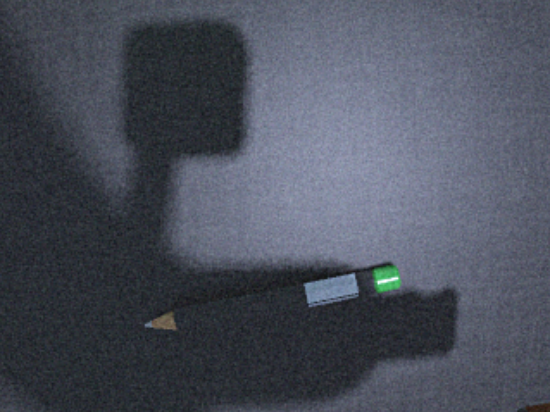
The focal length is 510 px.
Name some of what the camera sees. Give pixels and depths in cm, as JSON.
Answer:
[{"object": "pencil", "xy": [280, 300], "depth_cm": 19.2}]

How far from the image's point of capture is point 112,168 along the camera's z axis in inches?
7.68

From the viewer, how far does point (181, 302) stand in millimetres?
202

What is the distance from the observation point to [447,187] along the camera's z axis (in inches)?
7.70

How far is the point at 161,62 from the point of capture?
190 millimetres

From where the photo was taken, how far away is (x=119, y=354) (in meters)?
0.206

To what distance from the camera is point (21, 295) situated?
20.2 centimetres
